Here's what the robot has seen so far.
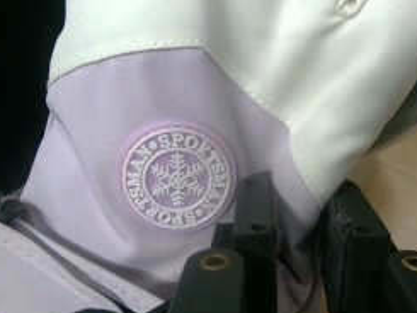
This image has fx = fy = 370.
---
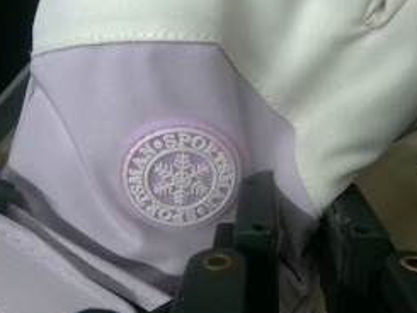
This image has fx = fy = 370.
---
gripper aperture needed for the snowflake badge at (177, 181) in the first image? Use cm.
2.7 cm
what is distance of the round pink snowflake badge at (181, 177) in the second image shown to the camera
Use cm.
9.2 cm
